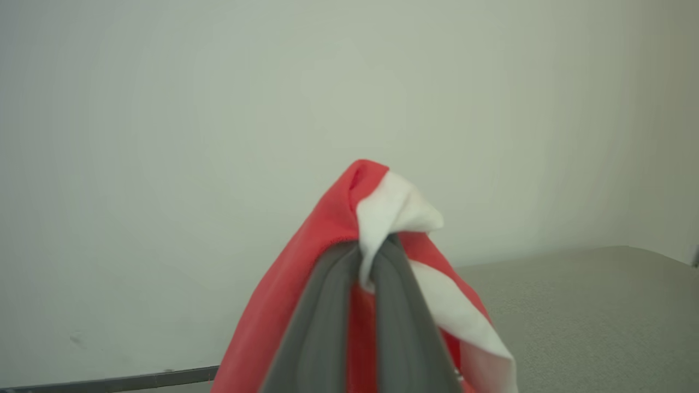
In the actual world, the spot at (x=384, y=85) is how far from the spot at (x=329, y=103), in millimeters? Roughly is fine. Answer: 118 millimetres
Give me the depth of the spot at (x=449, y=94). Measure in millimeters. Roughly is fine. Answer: 565 millimetres
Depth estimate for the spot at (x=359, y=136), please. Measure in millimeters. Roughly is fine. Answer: 577 millimetres
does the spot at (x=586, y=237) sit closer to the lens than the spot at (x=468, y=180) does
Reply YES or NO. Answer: NO
